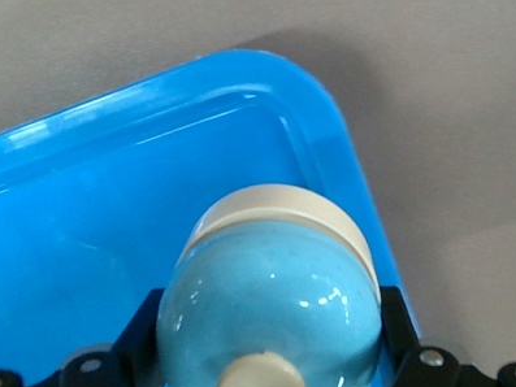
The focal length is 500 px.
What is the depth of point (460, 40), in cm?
19.1
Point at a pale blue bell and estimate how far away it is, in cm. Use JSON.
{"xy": [267, 312], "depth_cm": 11.2}
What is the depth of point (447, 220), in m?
0.211
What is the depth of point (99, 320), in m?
0.232
